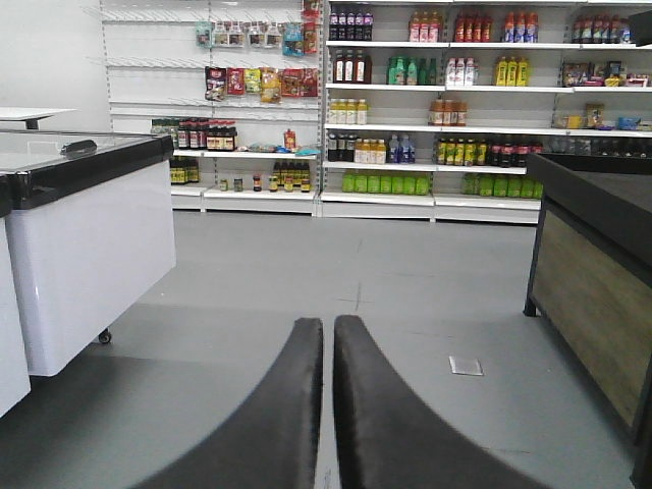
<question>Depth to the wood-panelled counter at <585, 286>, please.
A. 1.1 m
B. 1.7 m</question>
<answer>B. 1.7 m</answer>
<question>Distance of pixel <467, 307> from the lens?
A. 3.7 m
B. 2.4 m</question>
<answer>B. 2.4 m</answer>
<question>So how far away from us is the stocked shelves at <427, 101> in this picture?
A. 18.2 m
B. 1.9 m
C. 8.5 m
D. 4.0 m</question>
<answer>D. 4.0 m</answer>
